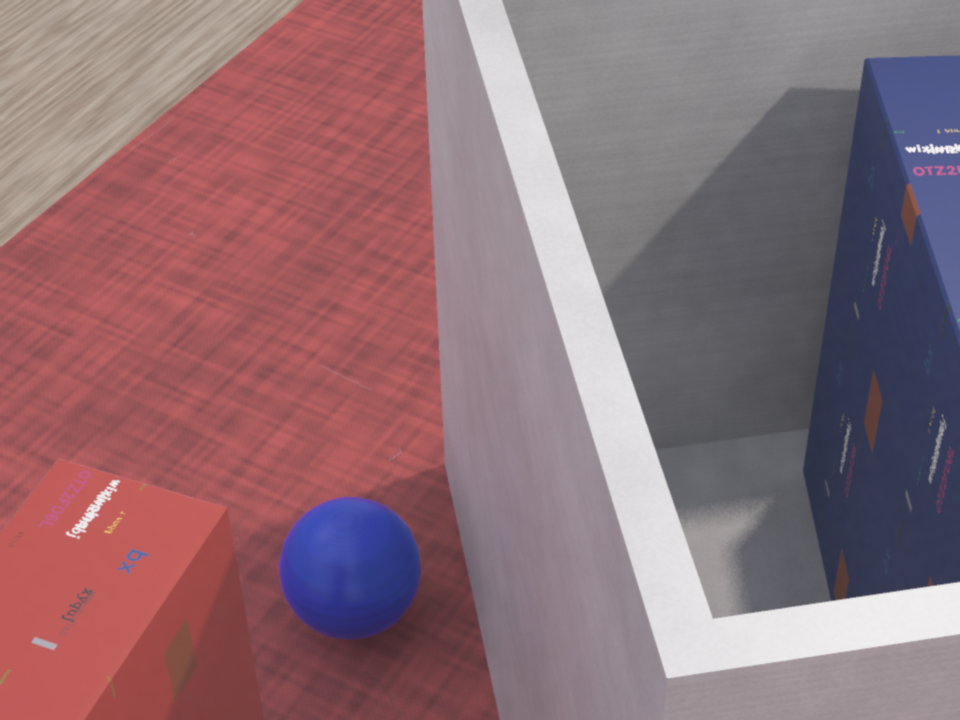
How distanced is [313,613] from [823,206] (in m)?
0.196

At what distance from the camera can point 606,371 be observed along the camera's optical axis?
30.5 cm

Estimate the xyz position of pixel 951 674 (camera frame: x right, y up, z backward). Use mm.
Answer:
(72, -48, -268)

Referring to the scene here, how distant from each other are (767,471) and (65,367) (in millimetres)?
252

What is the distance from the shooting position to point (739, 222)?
53.2 cm

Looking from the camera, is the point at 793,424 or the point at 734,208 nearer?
the point at 734,208

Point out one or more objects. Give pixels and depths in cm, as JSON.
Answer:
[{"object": "ball", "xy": [350, 568], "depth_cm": 51.2}]

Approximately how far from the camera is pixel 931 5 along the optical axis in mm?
491

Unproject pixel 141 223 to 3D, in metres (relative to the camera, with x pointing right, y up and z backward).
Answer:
(-0.133, 0.054, -0.695)

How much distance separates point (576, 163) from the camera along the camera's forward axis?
1.663 ft

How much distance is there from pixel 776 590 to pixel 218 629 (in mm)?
241

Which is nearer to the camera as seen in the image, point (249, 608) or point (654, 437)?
point (249, 608)

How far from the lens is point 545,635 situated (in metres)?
0.388

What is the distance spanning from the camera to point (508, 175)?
353 mm

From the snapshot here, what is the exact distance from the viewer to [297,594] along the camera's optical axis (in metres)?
0.519

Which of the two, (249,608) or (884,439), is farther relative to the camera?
(249,608)

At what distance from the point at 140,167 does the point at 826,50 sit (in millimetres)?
328

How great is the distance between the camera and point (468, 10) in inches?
15.43
